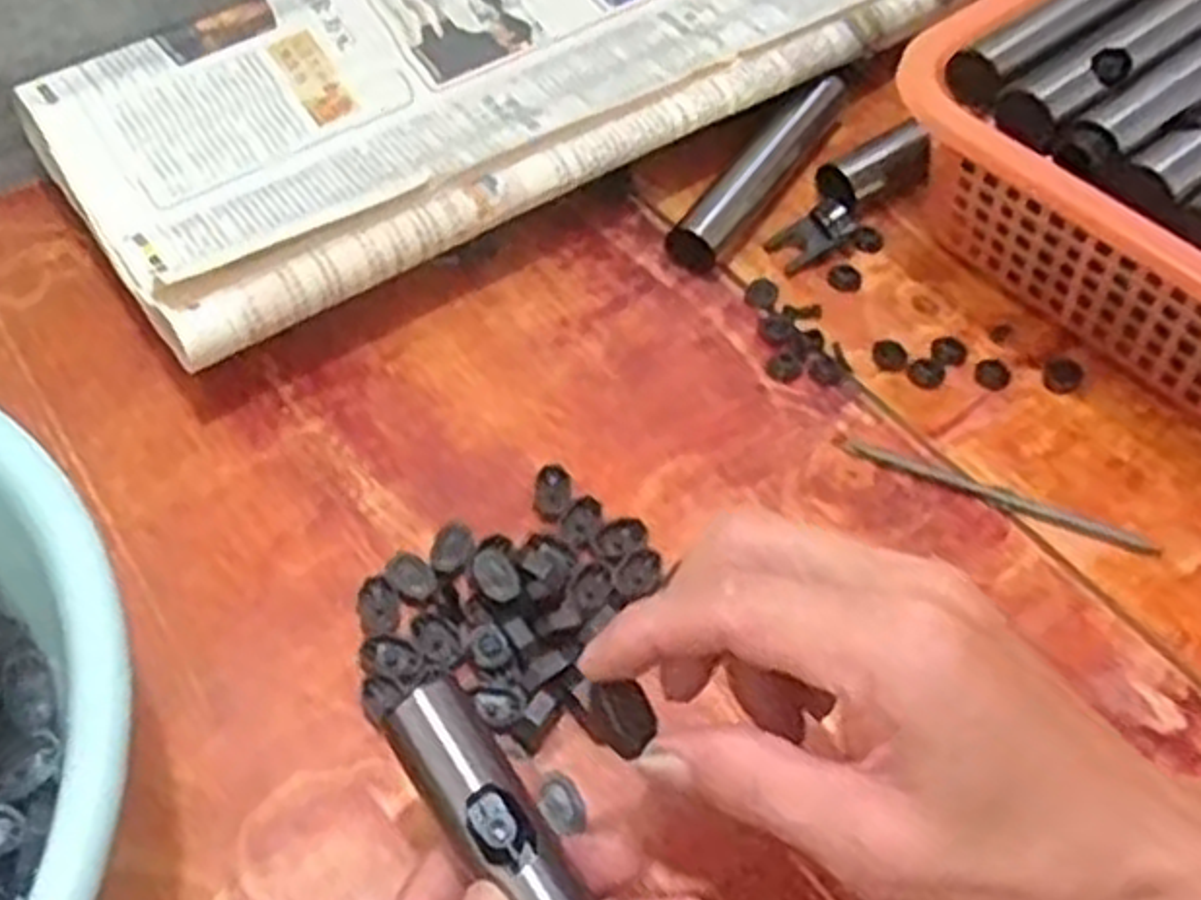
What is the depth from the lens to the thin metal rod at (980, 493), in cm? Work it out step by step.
Edges: (843, 441), (1158, 555)
Physical size parallel to the image plane ~ 13.0 cm
Size in pixels = sqrt((1158 - 843)**2 + (555 - 441)**2) = 335 px
Focal length ~ 1230 px
Distance from the camera = focal length * physical size / size in pixels = 1230 * 13.0 / 335 = 47.7 cm
